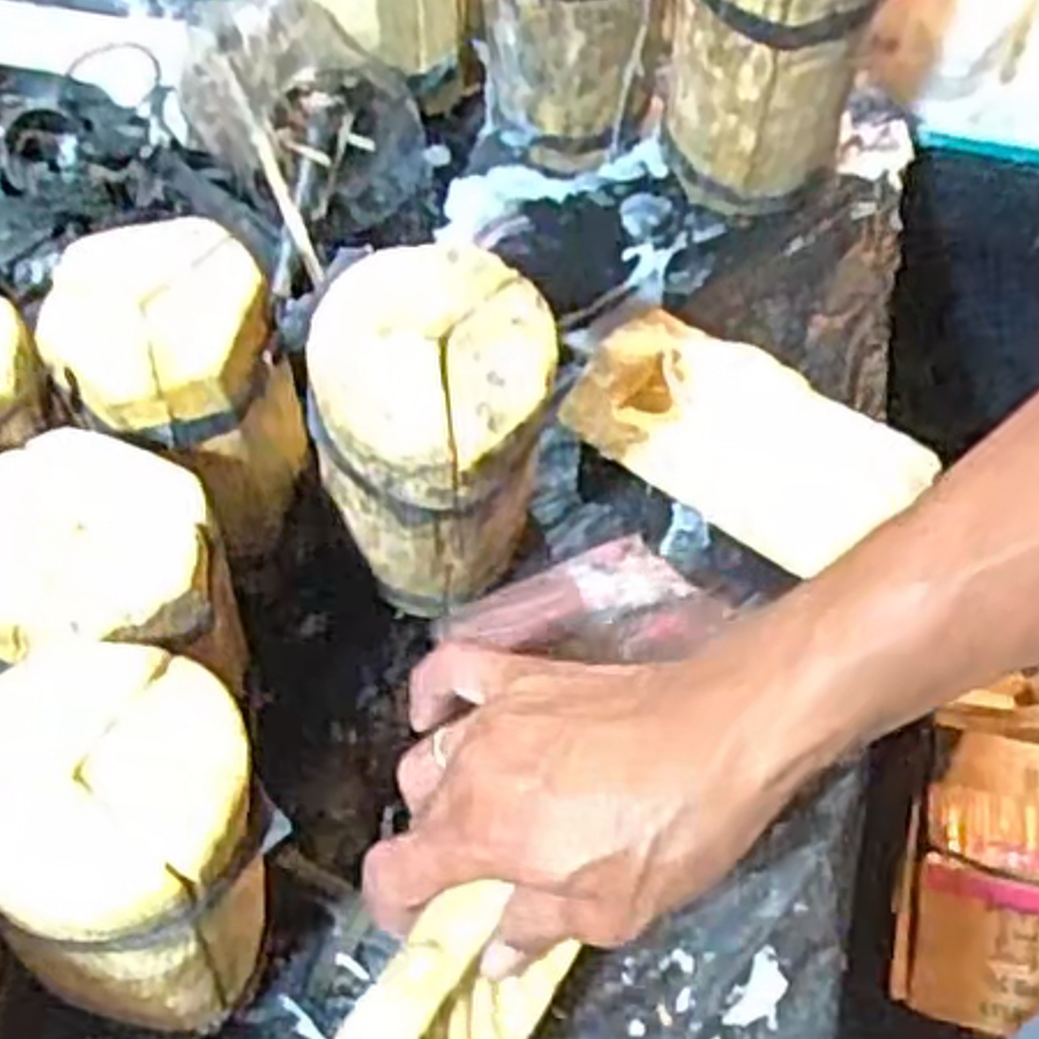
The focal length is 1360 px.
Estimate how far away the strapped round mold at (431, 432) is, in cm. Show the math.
Edge pixels: (431, 243), (431, 621)
Actual size ≈ 15.4 cm
Size in pixels = 621 − 243 = 378 px
Depth = focal length × actual size ÷ size in pixels = 1360 × 15.4 ÷ 378 = 55.4 cm
